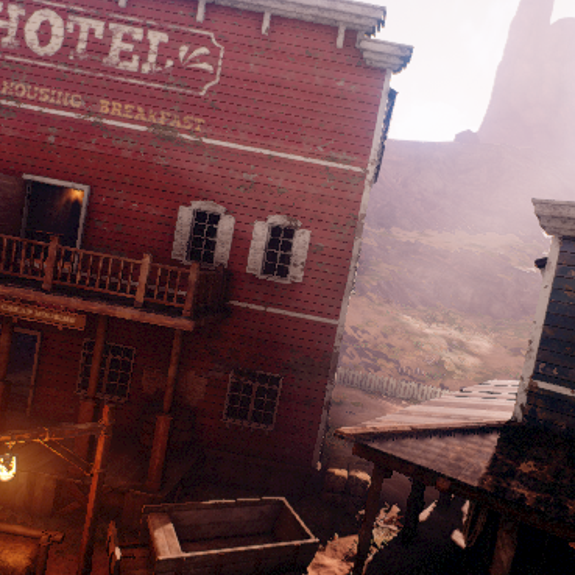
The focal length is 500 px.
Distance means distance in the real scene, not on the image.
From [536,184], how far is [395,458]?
73.4 meters

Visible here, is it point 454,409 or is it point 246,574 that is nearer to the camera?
point 246,574

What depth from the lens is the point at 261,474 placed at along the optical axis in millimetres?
13570

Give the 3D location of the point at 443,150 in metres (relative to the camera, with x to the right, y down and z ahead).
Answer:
(23.01, -19.97, 71.77)

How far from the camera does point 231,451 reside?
13544 mm

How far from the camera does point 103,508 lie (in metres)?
11.2

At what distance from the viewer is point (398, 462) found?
7470mm

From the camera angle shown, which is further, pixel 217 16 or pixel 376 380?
pixel 376 380

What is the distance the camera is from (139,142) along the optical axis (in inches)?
539

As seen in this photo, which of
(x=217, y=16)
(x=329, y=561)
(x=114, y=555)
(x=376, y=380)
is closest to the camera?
(x=114, y=555)

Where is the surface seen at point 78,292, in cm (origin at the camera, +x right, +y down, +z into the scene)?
(-438, 13, 1129)

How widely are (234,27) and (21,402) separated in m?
11.9

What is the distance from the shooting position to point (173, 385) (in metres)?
10.9

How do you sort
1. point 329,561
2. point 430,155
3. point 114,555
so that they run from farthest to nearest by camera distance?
point 430,155
point 329,561
point 114,555

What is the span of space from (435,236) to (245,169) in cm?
4918

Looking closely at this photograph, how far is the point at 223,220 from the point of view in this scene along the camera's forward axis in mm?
13375

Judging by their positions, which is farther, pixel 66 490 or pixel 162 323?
pixel 66 490

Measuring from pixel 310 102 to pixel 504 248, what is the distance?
4886cm

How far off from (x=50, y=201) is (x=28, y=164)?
10.6ft

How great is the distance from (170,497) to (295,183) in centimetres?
819

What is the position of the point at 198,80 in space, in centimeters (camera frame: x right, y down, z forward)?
(-219, -529, 1346)

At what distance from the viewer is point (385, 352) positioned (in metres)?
32.8

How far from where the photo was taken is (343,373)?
2846 centimetres
